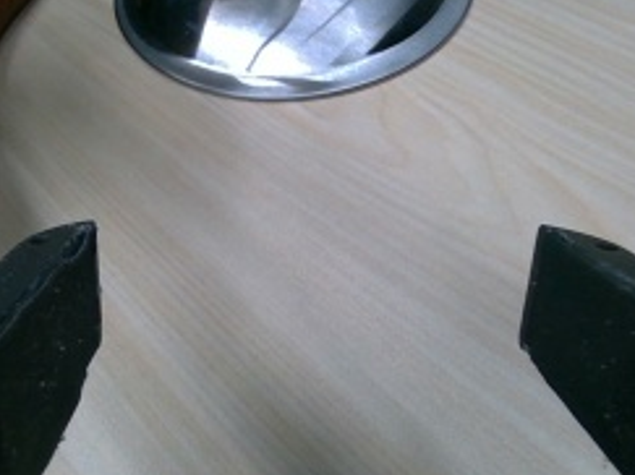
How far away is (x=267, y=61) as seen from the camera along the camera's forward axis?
0.20 m

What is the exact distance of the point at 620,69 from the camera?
8.04 inches

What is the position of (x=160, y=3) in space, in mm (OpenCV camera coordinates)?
(-63, -94, 218)

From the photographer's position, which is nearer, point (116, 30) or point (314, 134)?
point (314, 134)

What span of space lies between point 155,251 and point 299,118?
0.07m

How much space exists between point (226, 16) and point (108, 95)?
0.179 ft

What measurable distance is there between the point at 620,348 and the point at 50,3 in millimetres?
243

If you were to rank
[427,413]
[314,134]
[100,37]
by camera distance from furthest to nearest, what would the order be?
[100,37] > [314,134] > [427,413]

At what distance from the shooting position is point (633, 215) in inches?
6.79

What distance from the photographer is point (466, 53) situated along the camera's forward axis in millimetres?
209

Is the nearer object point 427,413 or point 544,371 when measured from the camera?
point 544,371

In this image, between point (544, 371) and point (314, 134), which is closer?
point (544, 371)

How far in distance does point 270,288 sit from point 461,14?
0.13m

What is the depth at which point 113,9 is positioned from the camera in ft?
0.74

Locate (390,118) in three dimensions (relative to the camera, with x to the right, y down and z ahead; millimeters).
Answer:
(24, -40, 192)

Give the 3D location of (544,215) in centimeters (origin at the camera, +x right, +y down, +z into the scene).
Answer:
(6.5, -0.7, 17.2)

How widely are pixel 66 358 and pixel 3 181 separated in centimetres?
12.8

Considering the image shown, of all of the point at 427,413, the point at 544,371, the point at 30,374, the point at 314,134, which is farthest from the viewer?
the point at 314,134

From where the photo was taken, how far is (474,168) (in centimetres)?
18.1

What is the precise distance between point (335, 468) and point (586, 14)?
18.8 centimetres

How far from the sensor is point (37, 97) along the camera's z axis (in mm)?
199

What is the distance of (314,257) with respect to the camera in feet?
0.54

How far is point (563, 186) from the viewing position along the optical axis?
0.18 m
